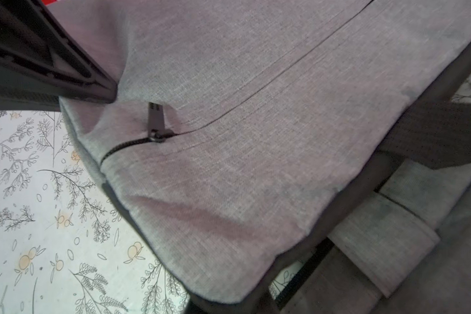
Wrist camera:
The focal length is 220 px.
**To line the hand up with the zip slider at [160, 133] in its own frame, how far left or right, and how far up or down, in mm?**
Move the gripper 34 millimetres left and 51 millimetres up.

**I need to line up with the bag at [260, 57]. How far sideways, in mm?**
Just about 18 millimetres right.

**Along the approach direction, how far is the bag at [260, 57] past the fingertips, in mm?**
82 millimetres more.

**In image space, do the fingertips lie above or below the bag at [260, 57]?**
In the picture, the fingertips are below the bag at [260, 57].

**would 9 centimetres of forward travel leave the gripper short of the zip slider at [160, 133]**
Nope.

